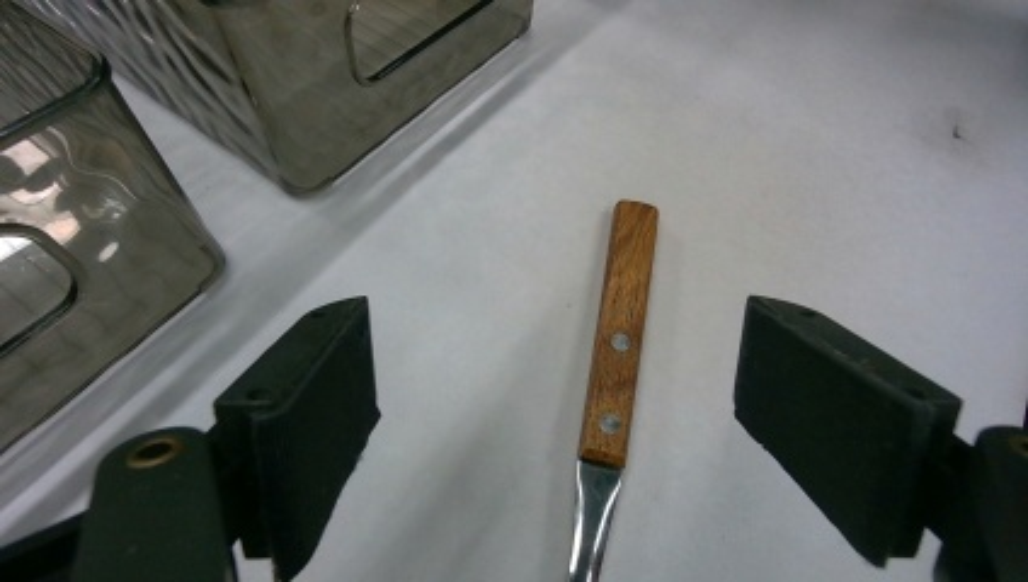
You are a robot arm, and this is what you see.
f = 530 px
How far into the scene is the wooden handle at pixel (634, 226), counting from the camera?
Approximately 18.8 cm
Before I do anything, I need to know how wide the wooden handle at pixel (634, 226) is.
Approximately 1.4 cm
